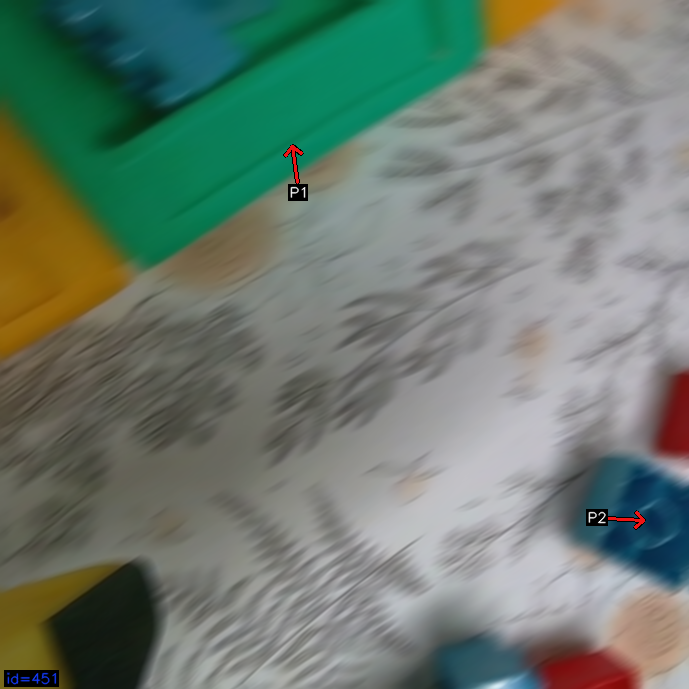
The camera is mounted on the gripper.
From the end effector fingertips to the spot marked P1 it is 122 millimeters.
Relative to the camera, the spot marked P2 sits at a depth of 185 millimeters.
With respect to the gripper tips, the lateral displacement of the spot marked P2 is 63 millimeters to the right.
